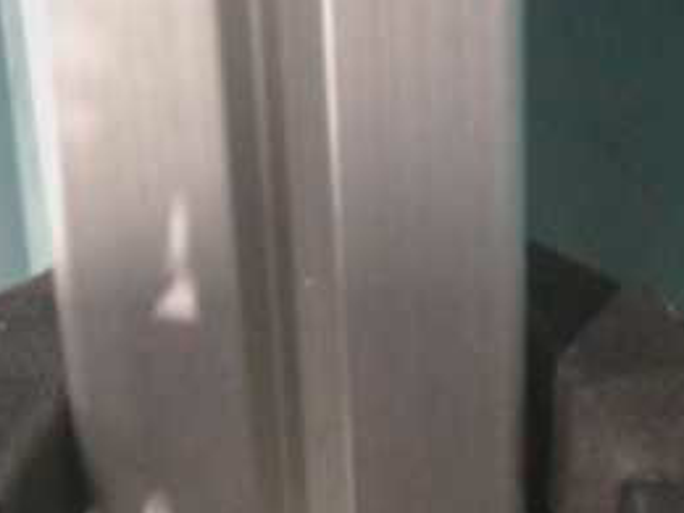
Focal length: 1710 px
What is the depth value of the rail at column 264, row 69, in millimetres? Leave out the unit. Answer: 111
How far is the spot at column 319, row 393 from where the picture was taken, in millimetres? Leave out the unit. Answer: 119
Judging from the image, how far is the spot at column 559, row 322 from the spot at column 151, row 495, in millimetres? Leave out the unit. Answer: 32
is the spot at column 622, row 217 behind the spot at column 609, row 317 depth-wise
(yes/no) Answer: yes
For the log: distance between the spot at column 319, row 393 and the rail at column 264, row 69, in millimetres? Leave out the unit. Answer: 23
